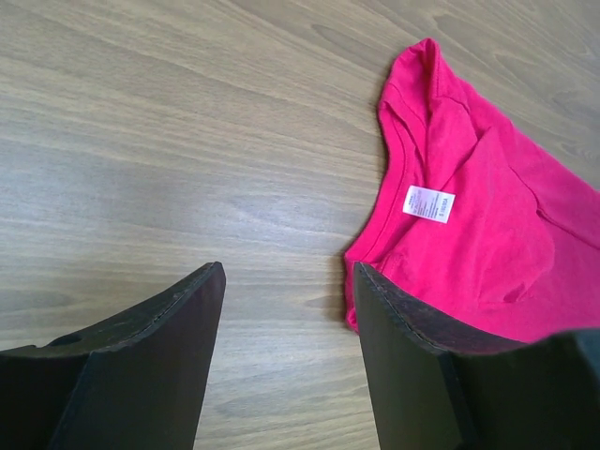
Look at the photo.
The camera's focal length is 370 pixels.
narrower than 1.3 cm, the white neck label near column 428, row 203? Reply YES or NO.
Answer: NO
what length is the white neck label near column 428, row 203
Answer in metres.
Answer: 0.039 m
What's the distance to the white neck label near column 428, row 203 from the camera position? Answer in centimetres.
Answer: 31.5 cm
